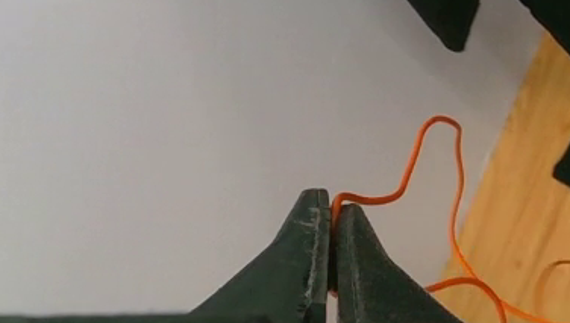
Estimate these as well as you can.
Depth reading at the spot at (105, 31)?
A. 365 millimeters
B. 539 millimeters
C. 795 millimeters
B
what depth is the spot at (378, 205) at
A. 1886 millimeters
B. 1141 millimeters
C. 690 millimeters
D. 418 millimeters
C
In three-dimensional space, how far apart are the spot at (37, 29) and the spot at (105, 31)?
A. 105 millimeters
B. 51 millimeters
C. 216 millimeters
D. 25 millimeters
B
Given 200 millimeters, is the spot at (37, 29) nearer the camera than that?
A. No
B. Yes
A
